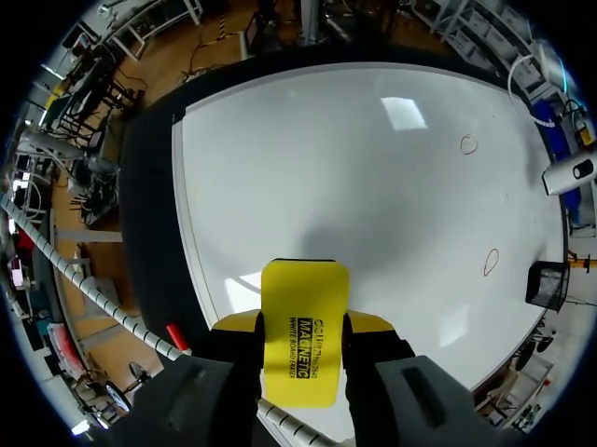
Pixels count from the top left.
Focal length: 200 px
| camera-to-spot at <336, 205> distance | 0.19 meters |
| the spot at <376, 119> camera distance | 0.19 meters |
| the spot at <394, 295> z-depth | 0.18 meters |
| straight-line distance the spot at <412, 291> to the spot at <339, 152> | 0.17 meters |
